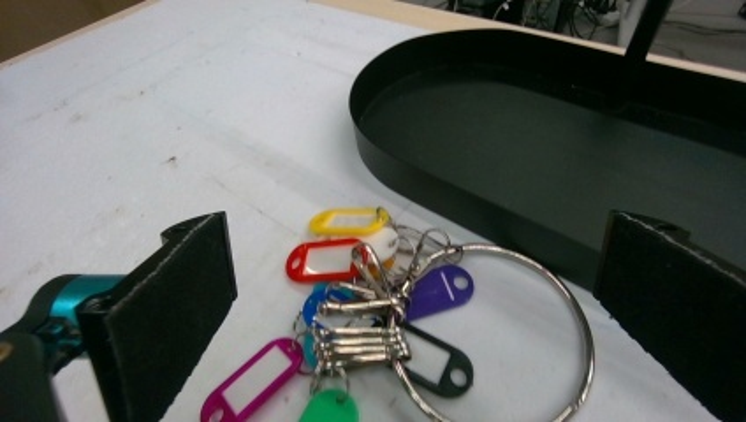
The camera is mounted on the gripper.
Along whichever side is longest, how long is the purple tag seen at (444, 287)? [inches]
It measures roughly 1.2 inches.
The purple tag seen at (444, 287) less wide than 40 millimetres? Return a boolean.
True
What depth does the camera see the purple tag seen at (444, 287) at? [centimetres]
Somewhere near 18.2 centimetres.
